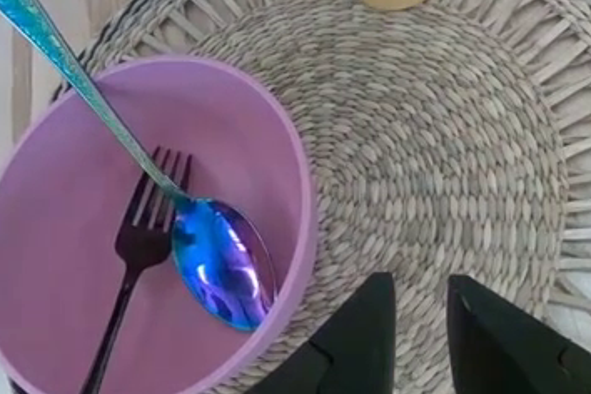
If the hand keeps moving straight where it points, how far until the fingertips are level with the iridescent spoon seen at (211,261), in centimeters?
Close to 12.7 centimeters.
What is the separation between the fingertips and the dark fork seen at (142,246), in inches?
7.3 inches in a straight line.
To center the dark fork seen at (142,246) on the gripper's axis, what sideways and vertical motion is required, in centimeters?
To center the dark fork seen at (142,246) on the tool axis, the gripper moves 11.8 centimeters to the left and 5.2 centimeters down.
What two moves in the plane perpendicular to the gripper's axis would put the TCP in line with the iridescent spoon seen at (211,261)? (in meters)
The gripper should go 0.085 meters to the left and 0.056 meters down.
